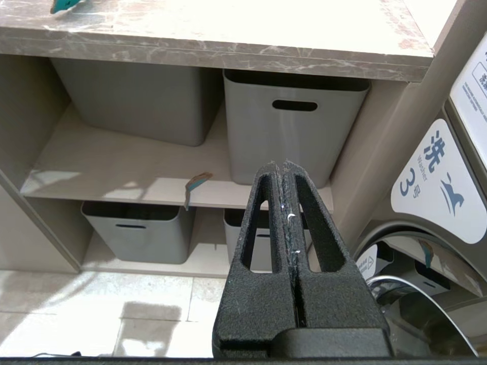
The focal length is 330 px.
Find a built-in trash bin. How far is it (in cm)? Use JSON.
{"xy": [291, 110], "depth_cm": 58.7}
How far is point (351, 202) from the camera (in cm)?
64.9
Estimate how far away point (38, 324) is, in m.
0.98
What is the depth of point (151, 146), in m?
0.86
